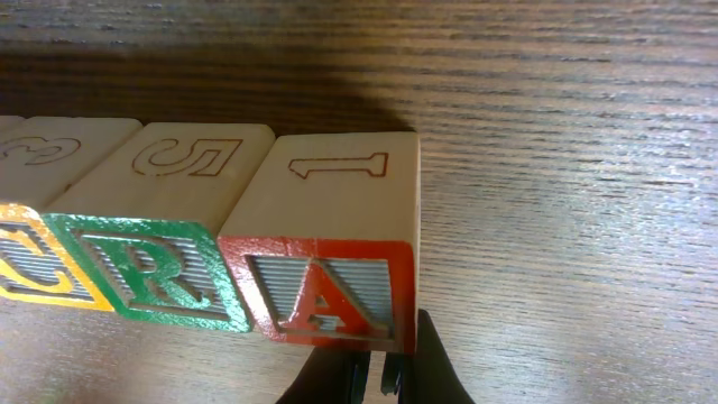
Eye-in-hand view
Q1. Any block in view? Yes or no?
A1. yes

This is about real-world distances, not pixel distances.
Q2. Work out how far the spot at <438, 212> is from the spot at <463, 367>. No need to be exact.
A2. 7 cm

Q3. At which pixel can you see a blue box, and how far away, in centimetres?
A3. I don't see a blue box.

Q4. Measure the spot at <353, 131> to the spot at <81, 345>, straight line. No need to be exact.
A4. 18 cm

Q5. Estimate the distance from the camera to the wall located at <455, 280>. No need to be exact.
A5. I can't answer that: there isn't a wall in the photo.

